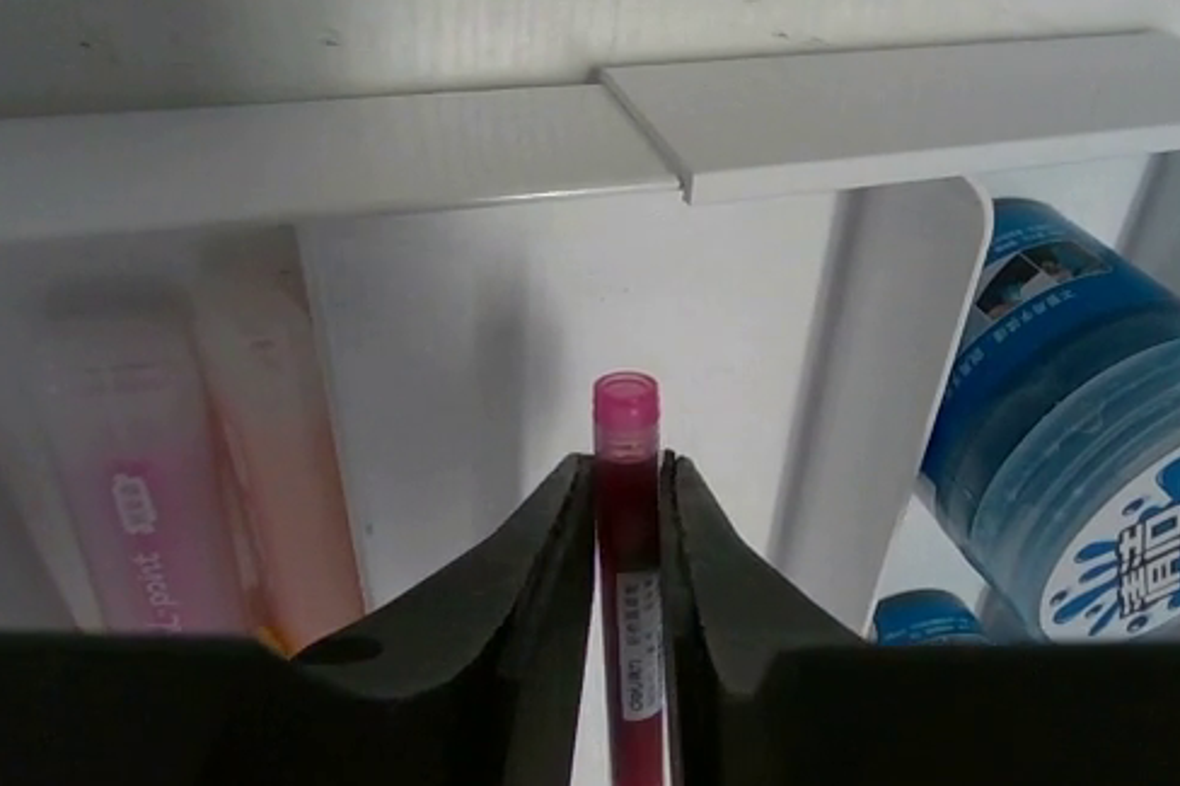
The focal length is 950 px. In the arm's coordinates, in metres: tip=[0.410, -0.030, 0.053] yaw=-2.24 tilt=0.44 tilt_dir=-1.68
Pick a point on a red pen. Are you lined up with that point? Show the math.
Red pen: at (625, 393)
Spot straight below the gripper: (554, 337)
Gap right in the image ≈ -0.001 m
Gap up in the image ≈ 0.021 m (measured parallel to the ground, though from here the point appears below the landing spot)
Image right, in the arm's axes = (cos(yaw), sin(yaw)) = (cos(-2.24), sin(-2.24)) = (-0.620, -0.784)
Image up, in the arm's axes = (-sin(yaw), cos(yaw)) = (0.784, -0.620)
Move = gap right * image right + gap up * image up = -0.001 * (-0.620, -0.784) + 0.021 * (0.784, -0.620) = (0.017, -0.012) m
Target = tip + move = (0.410, -0.030) + (0.017, -0.012) = (0.427, -0.042) m
Distance to move = sqrt(0.017^2 + (-0.012)^2) = 0.021 m
Lined up (within 0.02 m)? 0.021 >= 0.02, so no
